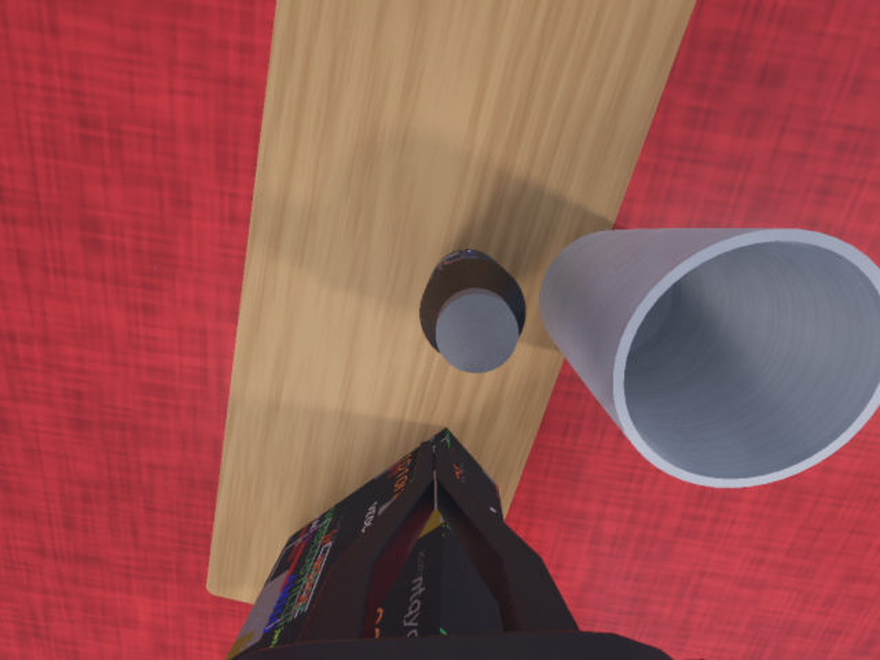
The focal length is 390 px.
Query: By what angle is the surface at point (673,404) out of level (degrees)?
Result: 89
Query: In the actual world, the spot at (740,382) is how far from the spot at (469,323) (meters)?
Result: 0.129
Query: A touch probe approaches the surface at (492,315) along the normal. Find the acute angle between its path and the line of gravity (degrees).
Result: 0
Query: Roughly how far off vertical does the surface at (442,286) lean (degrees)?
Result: 27
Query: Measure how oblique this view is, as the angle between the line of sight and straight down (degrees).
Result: 16
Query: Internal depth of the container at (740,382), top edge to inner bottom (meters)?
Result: 0.119
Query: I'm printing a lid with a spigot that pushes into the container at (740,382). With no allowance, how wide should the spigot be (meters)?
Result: 0.080
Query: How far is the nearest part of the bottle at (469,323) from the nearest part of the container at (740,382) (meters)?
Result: 0.020
